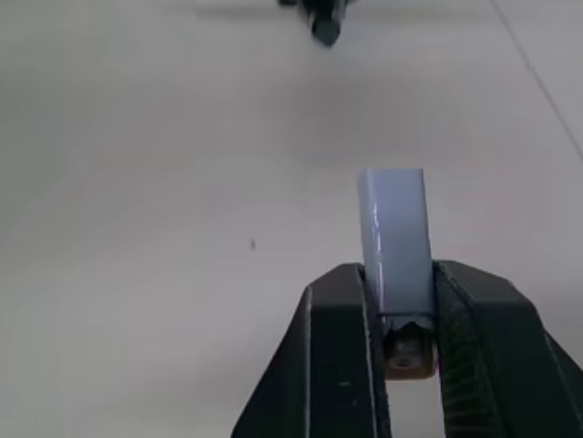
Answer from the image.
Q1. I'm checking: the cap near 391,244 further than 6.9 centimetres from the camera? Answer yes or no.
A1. Yes

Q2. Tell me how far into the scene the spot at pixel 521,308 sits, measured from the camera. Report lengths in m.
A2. 0.076

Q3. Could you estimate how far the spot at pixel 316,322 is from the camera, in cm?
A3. 7.7

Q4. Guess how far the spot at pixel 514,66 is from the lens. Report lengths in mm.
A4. 317

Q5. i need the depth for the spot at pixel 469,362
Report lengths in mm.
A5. 72

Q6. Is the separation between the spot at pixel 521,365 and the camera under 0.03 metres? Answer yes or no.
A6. No

